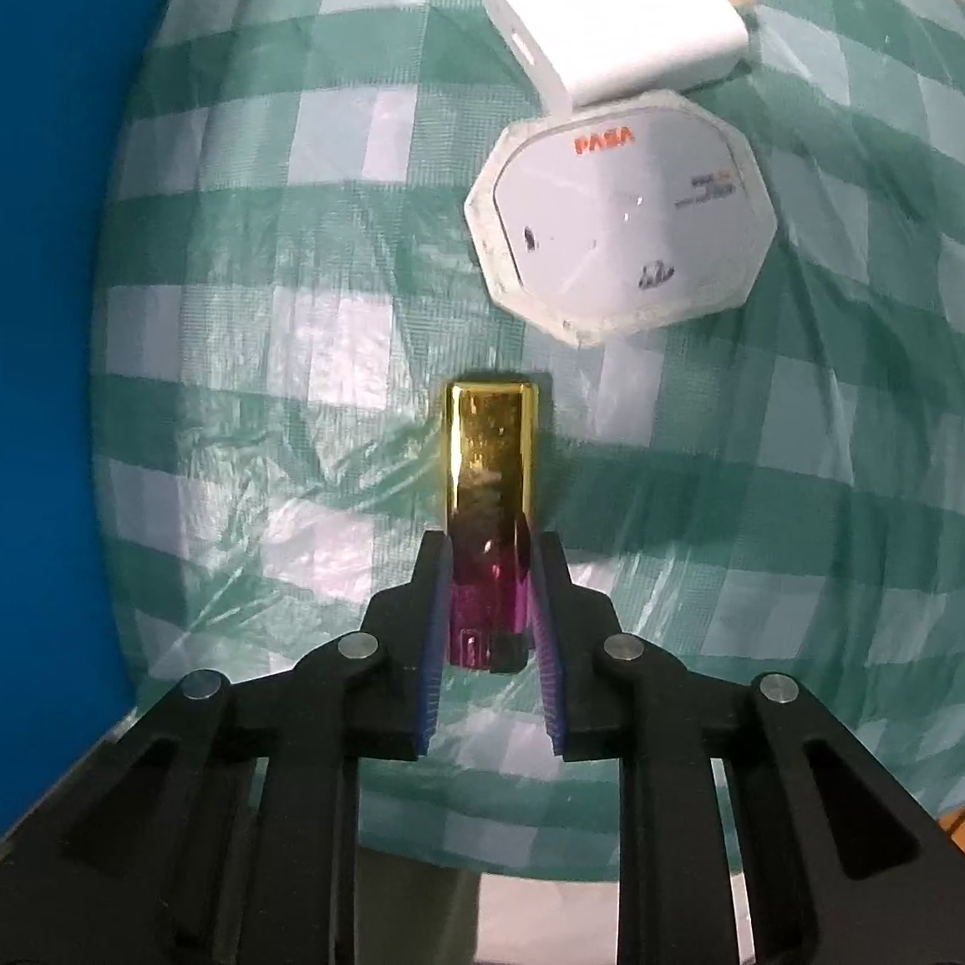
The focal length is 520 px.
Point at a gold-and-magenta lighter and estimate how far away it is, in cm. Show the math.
Position in the image: (490, 419)
Endpoints: (446, 524), (529, 527)
Apparent size = √((529 − 446)² + (527 − 524)²) = 83 px
Real size ≈ 1.9 cm
Distance from the camera = focal length × real size / apparent size = 520 × 1.9 / 83 = 11.9 cm
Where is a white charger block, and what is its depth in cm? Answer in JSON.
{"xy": [605, 12], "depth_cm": 8.5}
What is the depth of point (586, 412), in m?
0.13
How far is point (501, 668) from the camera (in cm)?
12.7
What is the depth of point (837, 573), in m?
0.12
